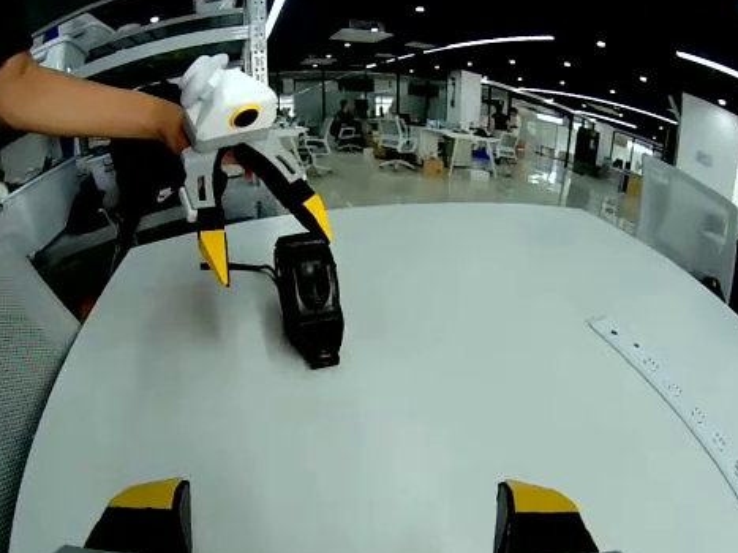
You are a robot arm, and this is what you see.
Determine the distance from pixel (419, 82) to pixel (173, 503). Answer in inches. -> 246.2 inches
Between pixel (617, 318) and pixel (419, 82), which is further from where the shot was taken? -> pixel (419, 82)
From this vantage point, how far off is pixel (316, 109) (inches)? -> 196.2 inches
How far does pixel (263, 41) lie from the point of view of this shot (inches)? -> 30.7 inches
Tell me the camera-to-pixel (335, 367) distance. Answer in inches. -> 10.0 inches
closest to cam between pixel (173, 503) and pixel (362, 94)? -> pixel (173, 503)
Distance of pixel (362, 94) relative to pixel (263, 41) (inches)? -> 194.4 inches
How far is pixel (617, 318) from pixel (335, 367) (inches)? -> 14.1 inches
